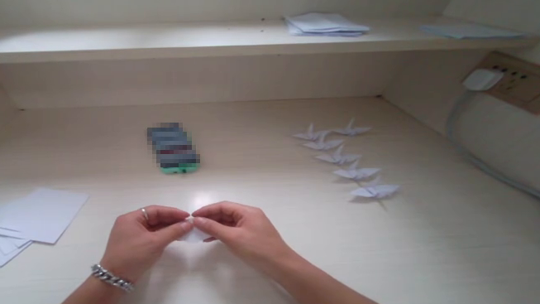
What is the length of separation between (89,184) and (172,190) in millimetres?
146

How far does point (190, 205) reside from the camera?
15.21 inches

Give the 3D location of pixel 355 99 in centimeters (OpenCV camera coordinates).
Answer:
(20.9, -18.3, 79.9)

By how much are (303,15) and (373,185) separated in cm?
45.6

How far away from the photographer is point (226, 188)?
44.3cm

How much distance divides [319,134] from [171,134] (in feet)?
1.023

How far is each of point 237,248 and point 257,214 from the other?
0.056 metres

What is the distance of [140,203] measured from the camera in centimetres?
37.6

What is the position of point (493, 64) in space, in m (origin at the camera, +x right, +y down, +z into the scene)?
(0.365, -0.199, 0.605)

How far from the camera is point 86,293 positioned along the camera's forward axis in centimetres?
20.0

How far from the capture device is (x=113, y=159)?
1.466ft

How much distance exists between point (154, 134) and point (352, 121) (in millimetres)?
447

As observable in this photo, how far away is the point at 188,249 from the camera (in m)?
0.332

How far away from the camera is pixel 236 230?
287 millimetres

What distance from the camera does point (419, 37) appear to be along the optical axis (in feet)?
1.675

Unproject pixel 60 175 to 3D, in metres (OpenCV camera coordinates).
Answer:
(-0.367, 0.056, 0.379)

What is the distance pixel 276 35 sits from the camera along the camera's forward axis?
46.8 centimetres
